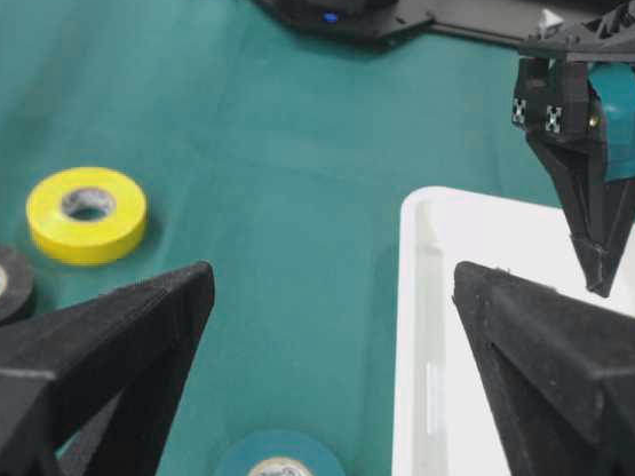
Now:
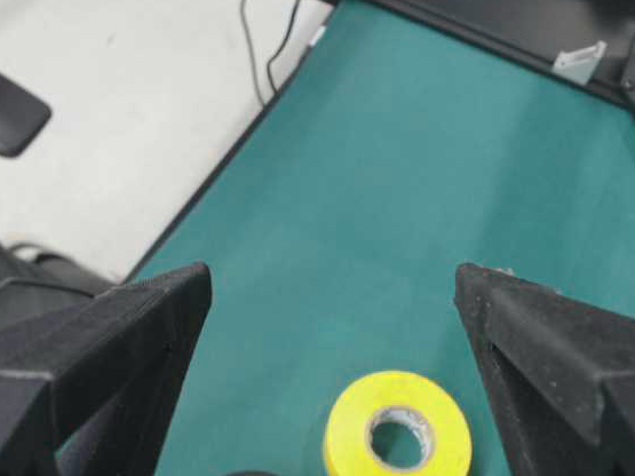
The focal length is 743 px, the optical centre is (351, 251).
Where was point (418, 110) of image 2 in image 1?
[76, 18]
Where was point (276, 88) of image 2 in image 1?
out of view
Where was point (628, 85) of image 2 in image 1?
out of view
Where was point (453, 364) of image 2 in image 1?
[129, 165]
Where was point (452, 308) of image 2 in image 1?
[123, 133]
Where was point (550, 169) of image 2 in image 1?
[192, 41]
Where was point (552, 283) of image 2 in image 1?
[201, 107]
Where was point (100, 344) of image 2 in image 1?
on the gripper
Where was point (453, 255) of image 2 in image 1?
[119, 102]
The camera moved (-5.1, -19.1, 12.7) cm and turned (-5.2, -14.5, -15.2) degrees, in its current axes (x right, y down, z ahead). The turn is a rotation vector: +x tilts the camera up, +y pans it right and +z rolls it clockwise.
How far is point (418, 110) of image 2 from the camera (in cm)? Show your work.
Match in image 1: (76, 18)
Lens distortion: small
With the camera's turn undone = (76, 18) rotated by (5.2, 14.5, 15.2) degrees = (344, -84)
Shift in y = -84 - 110 = -194 px
Pixels from centre = -84 - 251 = -335 px
Depth = (focal length * move down - pixels from centre * move ahead) / shift = (743 * (-19.1) - (-335) * 12.7) / (-194) = (-14191.3 - (-4254.5)) / (-194) = -9936.8 / (-194) = 51.2 cm
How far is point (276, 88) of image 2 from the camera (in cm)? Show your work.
Match in image 1: out of view, so can't triangulate
Depth by eye ≈ 50.9 cm
